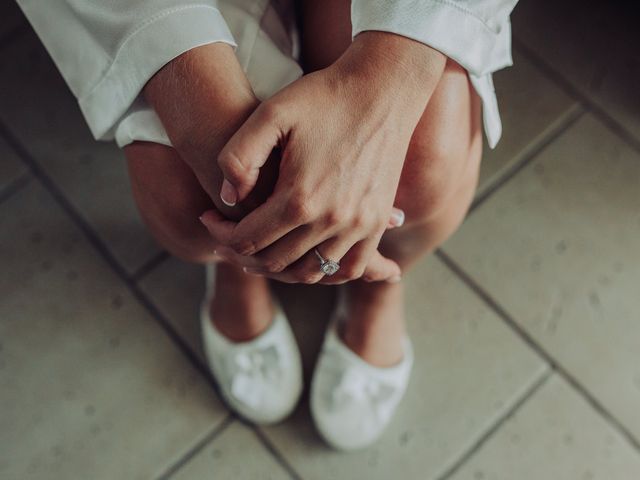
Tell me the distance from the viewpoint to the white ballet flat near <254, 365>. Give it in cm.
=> 100.2 centimetres
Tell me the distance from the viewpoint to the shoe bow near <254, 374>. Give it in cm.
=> 100.1 centimetres
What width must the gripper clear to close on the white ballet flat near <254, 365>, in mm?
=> 79 millimetres
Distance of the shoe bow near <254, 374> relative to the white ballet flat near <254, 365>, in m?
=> 0.008 metres
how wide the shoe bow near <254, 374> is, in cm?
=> 5.6 centimetres
